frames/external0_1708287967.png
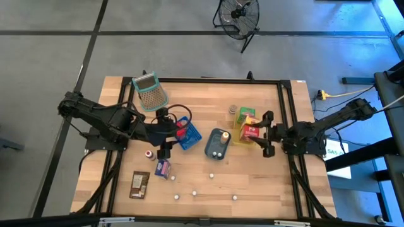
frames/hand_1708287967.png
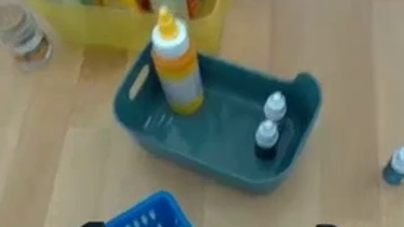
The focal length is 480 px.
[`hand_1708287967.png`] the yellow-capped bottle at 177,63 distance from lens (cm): 37.3
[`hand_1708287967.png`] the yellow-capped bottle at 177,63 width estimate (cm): 3.6
